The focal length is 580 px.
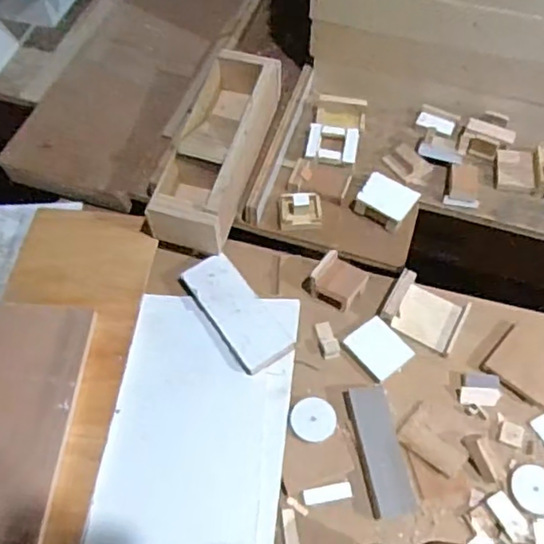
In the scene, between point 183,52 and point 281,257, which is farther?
point 183,52

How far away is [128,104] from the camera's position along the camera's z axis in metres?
0.991

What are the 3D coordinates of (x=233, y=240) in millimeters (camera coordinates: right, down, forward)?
(-58, -47, 878)

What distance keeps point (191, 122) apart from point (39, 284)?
12.67 inches

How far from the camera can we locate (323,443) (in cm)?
72.0

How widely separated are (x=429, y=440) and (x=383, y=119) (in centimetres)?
56.0

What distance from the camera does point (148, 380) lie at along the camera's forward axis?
760mm

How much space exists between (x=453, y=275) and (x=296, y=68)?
1.468 ft

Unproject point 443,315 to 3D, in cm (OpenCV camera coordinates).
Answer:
(24.1, 6.1, 81.9)

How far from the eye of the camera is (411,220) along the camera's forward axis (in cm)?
88.5

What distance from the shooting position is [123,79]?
1.013 meters

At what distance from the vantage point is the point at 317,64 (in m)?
0.988

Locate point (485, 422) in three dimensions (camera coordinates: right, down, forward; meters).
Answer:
(0.271, 0.191, 0.743)

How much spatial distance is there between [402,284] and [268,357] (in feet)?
0.729

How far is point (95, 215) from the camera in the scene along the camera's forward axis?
858 millimetres

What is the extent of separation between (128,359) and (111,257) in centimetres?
15.3

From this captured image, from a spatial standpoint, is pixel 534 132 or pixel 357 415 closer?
pixel 357 415

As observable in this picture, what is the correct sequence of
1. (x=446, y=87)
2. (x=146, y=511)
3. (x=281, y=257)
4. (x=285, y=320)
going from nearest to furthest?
(x=146, y=511)
(x=285, y=320)
(x=281, y=257)
(x=446, y=87)

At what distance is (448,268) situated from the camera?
94.8 centimetres

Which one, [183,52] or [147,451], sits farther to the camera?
[183,52]

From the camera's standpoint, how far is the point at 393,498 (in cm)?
69.2

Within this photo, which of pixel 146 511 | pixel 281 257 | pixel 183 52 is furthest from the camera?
pixel 183 52

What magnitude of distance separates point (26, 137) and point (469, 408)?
2.534 ft
